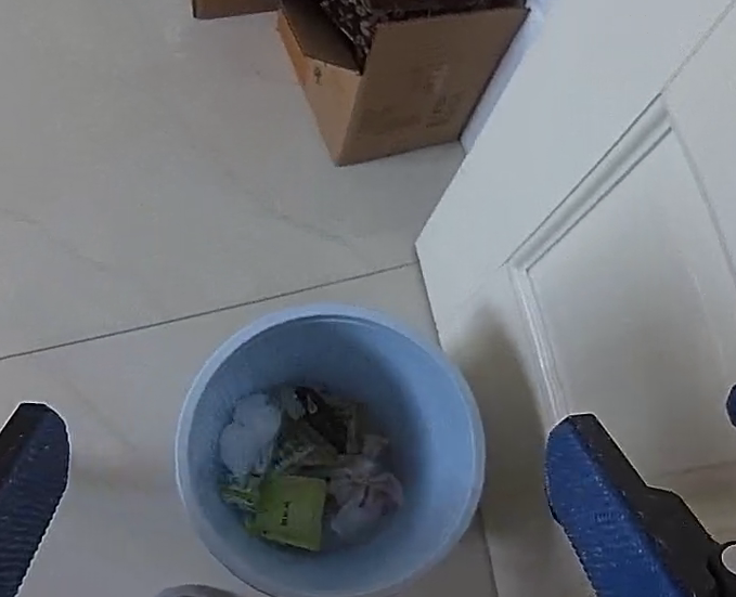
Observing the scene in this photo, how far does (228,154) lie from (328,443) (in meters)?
0.398

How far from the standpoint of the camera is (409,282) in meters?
0.842

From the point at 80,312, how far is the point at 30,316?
2.52 inches

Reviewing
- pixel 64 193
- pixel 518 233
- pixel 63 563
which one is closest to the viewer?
pixel 518 233

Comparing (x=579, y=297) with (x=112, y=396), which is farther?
(x=112, y=396)

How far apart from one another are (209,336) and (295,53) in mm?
399

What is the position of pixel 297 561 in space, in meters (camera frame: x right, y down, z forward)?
(-0.064, 0.256, 0.620)

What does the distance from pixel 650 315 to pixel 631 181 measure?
8.5cm

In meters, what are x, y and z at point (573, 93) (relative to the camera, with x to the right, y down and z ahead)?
(0.141, -0.134, 0.427)

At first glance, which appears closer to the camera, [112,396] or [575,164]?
[575,164]

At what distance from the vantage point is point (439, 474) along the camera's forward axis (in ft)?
1.979

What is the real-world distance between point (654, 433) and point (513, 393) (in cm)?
22.1

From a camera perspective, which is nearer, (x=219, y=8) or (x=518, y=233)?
(x=518, y=233)

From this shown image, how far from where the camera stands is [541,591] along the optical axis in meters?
0.642

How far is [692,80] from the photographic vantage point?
309mm

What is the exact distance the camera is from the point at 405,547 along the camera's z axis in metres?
0.563

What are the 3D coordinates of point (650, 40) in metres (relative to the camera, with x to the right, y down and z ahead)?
(0.160, -0.138, 0.333)

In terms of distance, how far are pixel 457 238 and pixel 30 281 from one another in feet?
1.674

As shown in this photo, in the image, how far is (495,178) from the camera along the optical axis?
0.579 meters

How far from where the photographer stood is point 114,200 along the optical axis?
0.807m

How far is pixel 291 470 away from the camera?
68.4 centimetres

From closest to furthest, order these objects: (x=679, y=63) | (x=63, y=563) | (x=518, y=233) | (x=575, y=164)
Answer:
(x=679, y=63)
(x=575, y=164)
(x=518, y=233)
(x=63, y=563)

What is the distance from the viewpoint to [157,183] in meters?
0.824
